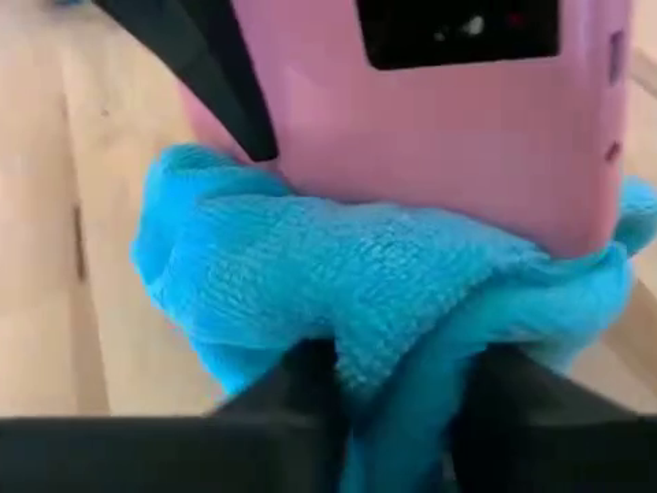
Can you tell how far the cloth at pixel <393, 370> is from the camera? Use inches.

It's 3.0 in away.

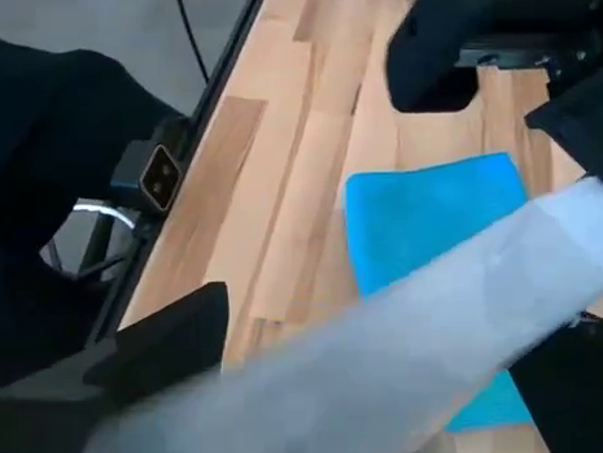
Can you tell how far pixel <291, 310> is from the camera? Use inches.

It's 12.4 in away.

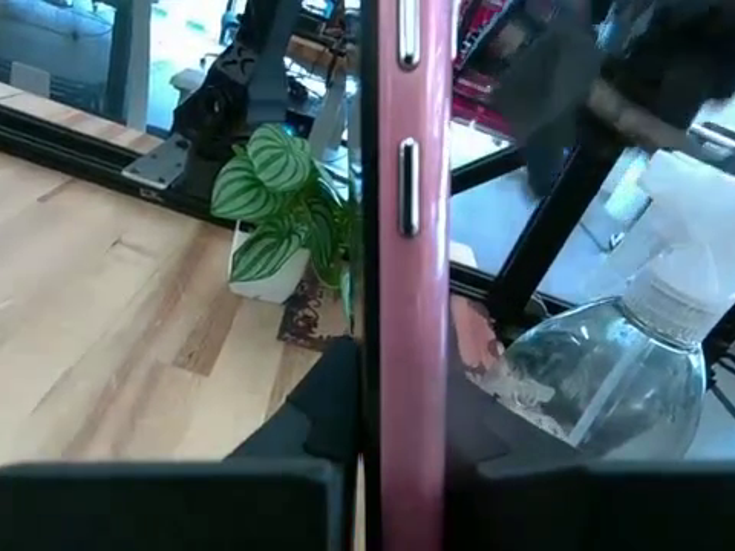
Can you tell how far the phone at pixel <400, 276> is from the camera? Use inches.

It's 2.5 in away.

